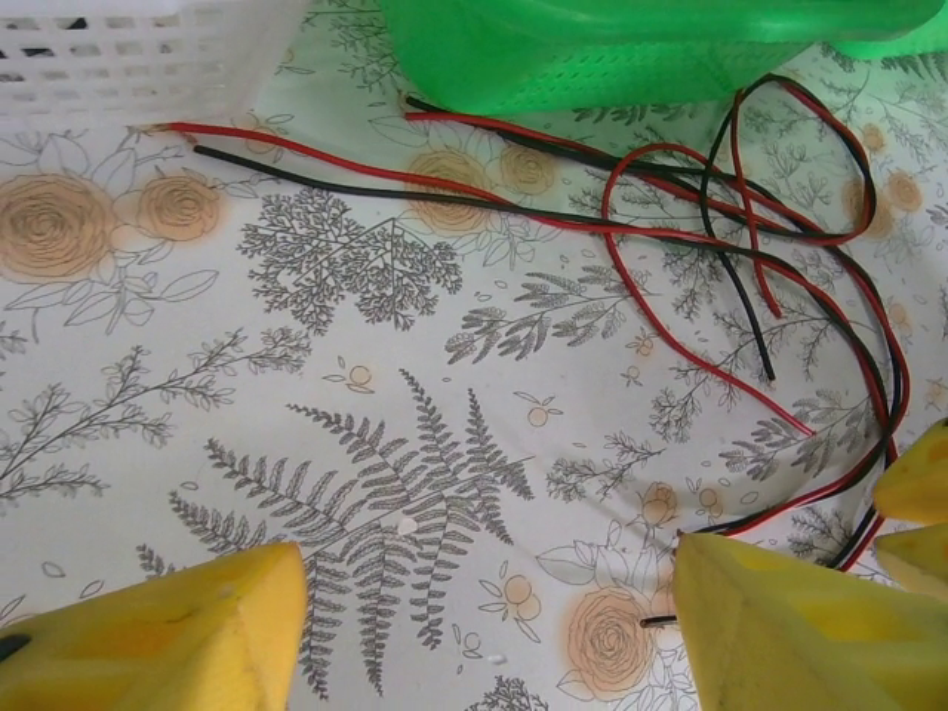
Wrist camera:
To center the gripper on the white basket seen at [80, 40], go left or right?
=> left
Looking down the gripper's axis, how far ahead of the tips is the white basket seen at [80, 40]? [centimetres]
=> 9.1 centimeters
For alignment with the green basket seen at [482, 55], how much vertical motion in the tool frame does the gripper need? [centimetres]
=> 7.9 centimeters up
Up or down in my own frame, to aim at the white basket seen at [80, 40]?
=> up
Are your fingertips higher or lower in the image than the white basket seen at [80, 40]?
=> lower
